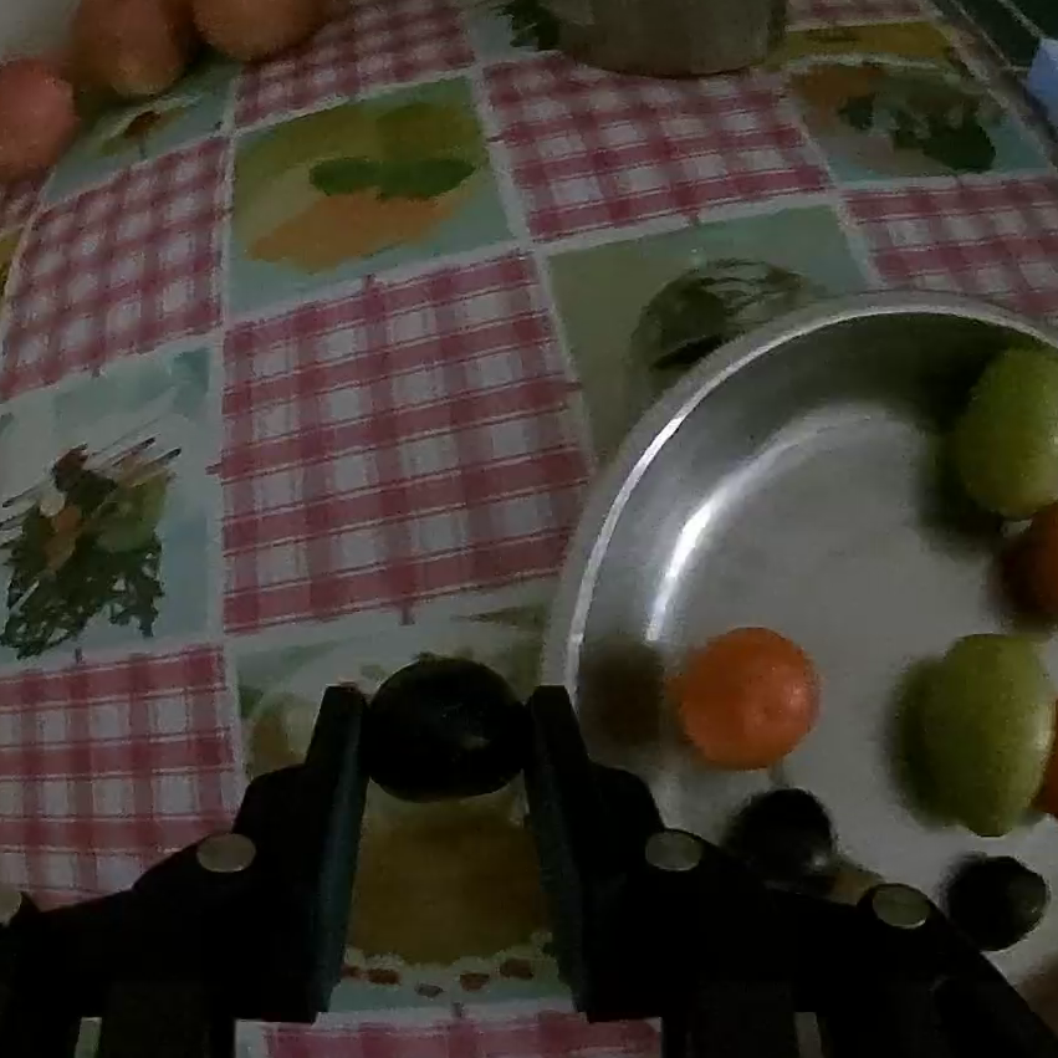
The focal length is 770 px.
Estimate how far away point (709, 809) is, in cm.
18.8
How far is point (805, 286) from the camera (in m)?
0.238
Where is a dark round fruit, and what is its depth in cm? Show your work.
Pixel: (446, 727)
Edges: (446, 657), (446, 802)
Apparent size = 802 - 657 = 145 px
Real size: about 2.3 cm
Distance = focal length * real size / apparent size = 770 * 2.3 / 145 = 12.2 cm
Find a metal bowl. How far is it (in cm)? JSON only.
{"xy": [689, 455], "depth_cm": 20.4}
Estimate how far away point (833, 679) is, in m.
0.193
